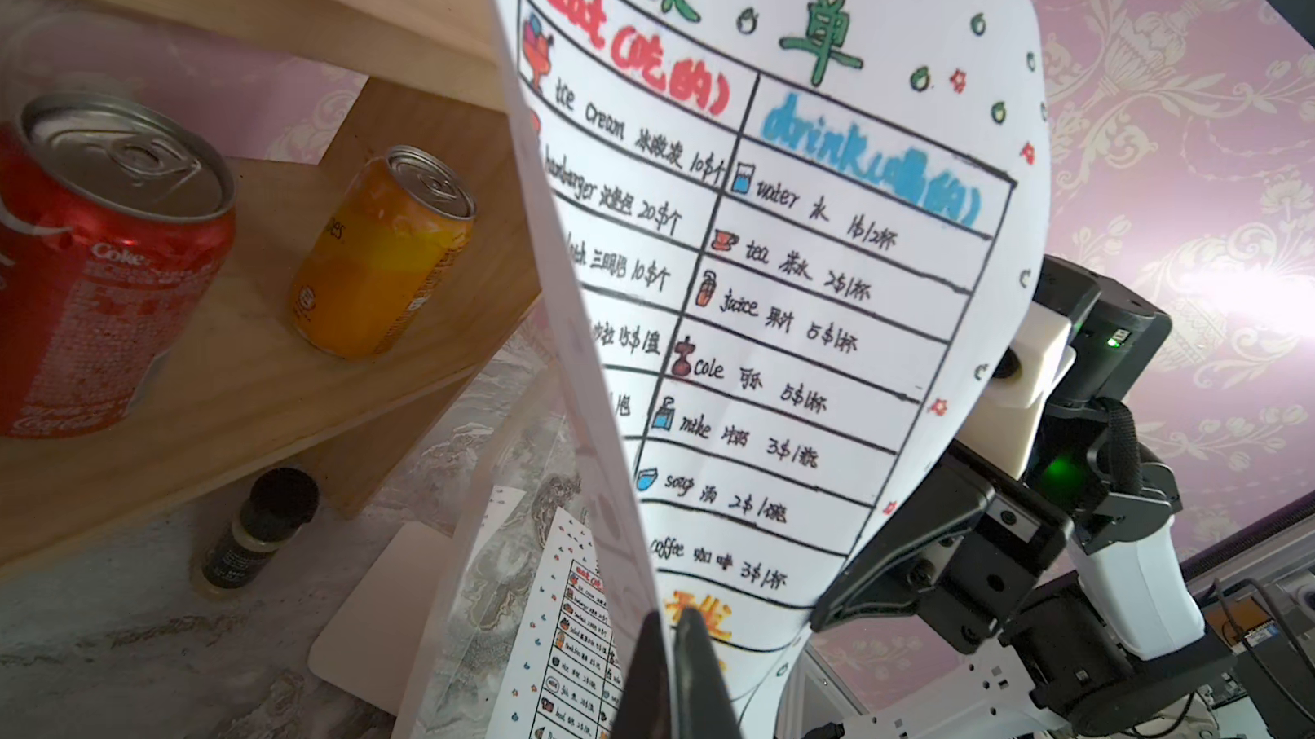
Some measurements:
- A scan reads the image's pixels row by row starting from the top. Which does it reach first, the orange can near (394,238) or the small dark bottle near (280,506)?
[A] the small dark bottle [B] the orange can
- B
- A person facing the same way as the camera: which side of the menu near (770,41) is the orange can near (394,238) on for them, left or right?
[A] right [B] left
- B
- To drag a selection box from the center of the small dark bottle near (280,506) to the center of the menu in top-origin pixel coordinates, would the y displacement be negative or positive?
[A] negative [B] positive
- A
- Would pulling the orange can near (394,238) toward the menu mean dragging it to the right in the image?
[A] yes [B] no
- A
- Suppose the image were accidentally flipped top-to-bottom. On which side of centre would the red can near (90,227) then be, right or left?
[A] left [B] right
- A
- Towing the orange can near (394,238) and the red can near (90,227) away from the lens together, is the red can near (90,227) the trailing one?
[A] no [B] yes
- B
